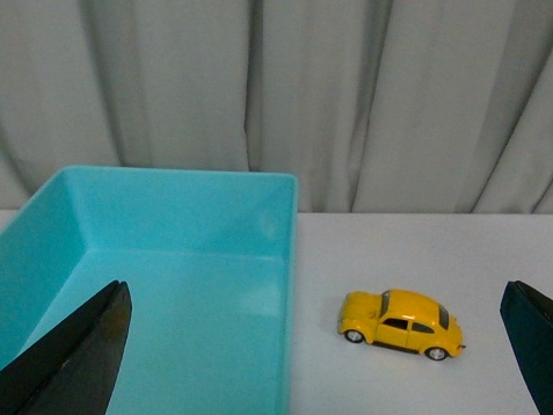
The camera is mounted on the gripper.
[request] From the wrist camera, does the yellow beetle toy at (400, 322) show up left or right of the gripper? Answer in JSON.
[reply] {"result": "right"}
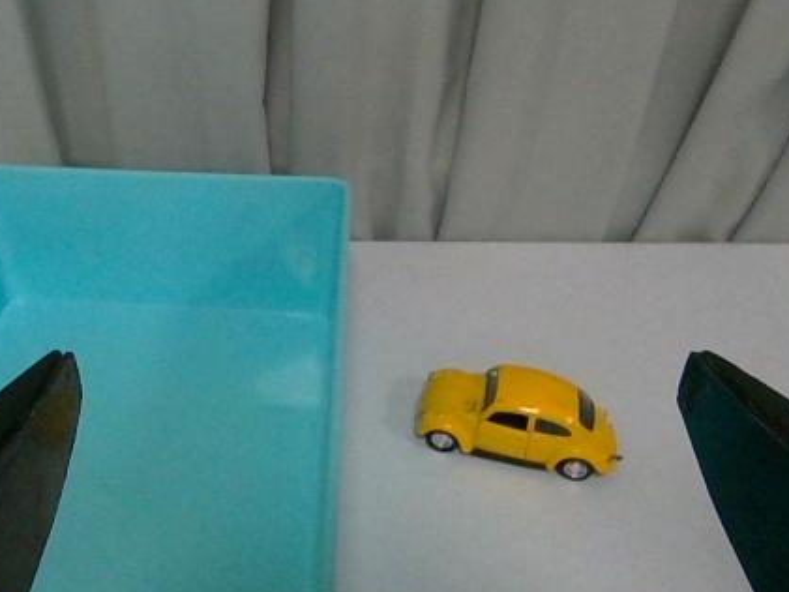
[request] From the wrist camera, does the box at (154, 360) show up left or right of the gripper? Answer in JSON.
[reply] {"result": "left"}
